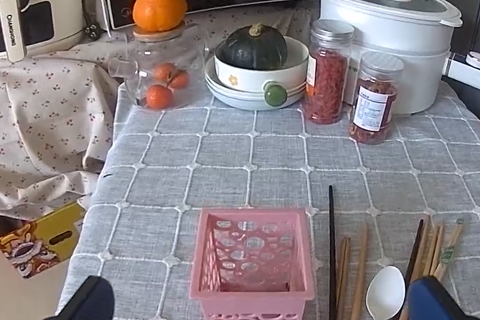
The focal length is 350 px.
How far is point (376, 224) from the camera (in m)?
0.37
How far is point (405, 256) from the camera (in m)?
0.34
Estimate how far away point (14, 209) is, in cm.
57.8
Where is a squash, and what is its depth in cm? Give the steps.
Location: (257, 48)
Opposite edges: (219, 46), (287, 46)
Apparent size = 287 - 219 = 68 px
Physical size ≈ 10.4 cm
Distance = focal length × physical size / apparent size = 350 × 10.4 / 68 = 53.5 cm
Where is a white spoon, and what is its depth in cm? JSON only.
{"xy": [384, 299], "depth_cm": 29.3}
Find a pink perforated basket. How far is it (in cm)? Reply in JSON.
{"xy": [251, 281], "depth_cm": 30.4}
